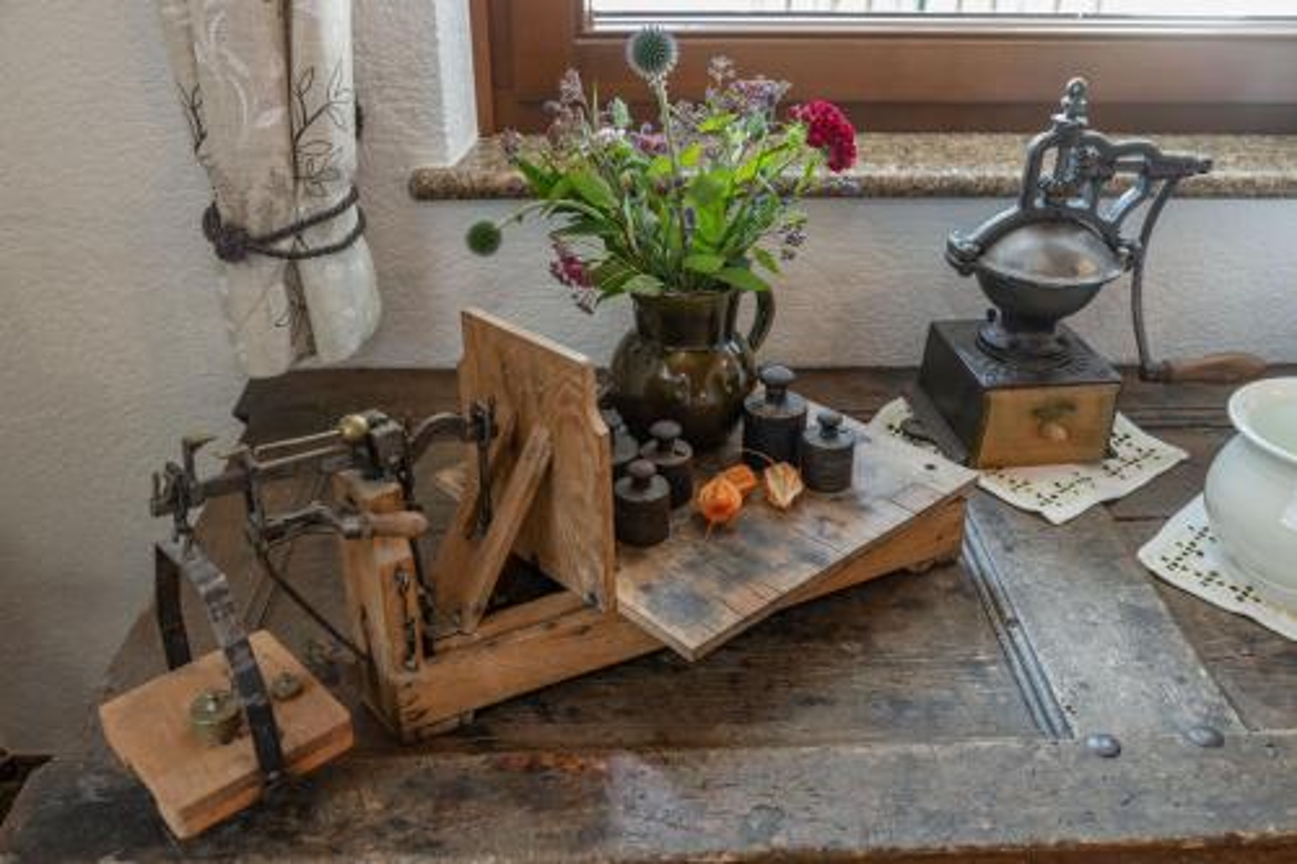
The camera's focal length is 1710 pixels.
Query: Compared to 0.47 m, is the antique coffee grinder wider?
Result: no
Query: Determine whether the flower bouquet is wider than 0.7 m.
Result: no
